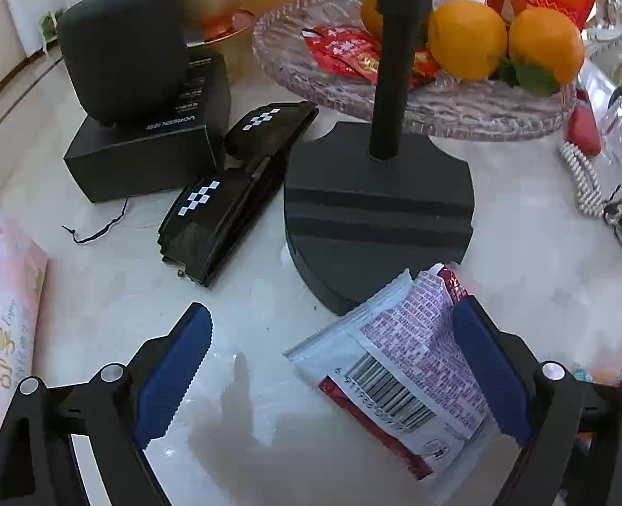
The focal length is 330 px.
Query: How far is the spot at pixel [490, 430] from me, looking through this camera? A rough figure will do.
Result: About 0.11 m.
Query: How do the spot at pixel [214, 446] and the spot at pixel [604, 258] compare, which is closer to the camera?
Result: The spot at pixel [214, 446].
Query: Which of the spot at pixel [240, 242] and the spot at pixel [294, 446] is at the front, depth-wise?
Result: The spot at pixel [294, 446].
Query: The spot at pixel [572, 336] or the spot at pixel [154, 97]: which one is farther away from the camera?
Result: The spot at pixel [154, 97].
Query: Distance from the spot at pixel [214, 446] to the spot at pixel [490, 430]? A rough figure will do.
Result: About 0.12 m.
